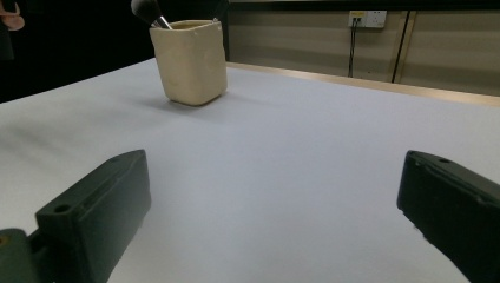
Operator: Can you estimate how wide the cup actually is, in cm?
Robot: 10 centimeters.
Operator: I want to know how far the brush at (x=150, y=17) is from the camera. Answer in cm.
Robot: 35 centimeters.
